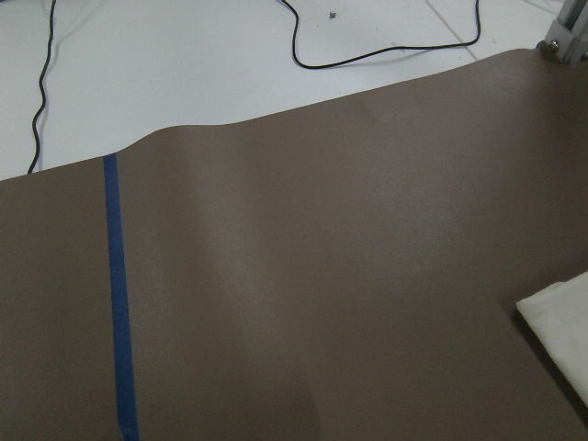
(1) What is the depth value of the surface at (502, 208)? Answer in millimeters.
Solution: ~281 millimeters.
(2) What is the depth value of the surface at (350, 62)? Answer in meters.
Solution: ~0.534 meters.
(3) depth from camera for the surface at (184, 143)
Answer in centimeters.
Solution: ~32.5 centimeters.
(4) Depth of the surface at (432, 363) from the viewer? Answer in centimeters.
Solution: ~23.0 centimeters.
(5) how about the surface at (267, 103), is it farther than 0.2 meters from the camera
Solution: Yes.
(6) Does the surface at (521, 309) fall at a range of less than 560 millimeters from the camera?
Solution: Yes.
